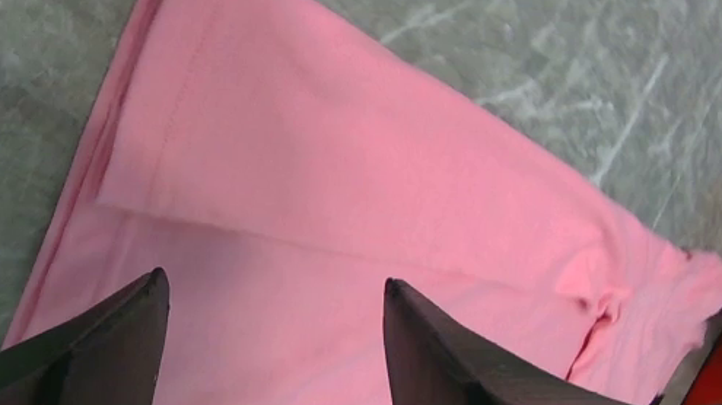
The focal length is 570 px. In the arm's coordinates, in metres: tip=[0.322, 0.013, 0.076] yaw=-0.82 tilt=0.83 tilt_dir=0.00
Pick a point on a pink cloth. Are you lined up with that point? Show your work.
Pink cloth: pixel (264, 158)
Going straight down, the gripper lands at: (170, 225)
Offset right in the picture: about 0.039 m
Offset up in the picture: about 0.020 m
Picture right, in the arm's axes = (cos(yaw), sin(yaw)) = (cos(-0.82), sin(-0.82)) = (0.682, -0.731)
Picture up, in the arm's axes = (-sin(yaw), cos(yaw)) = (0.731, 0.682)
Move = offset right * picture right + offset up * picture up = 0.039 * (0.682, -0.731) + 0.020 * (0.731, 0.682) = (0.041, -0.015) m
New position = tip + move = (0.322, 0.013) + (0.041, -0.015) = (0.363, -0.002) m
Distance to move = sqrt(0.041^2 + (-0.015)^2) = 0.044 m
Lined up (within 0.02 m)? 0.044 >= 0.02, so no
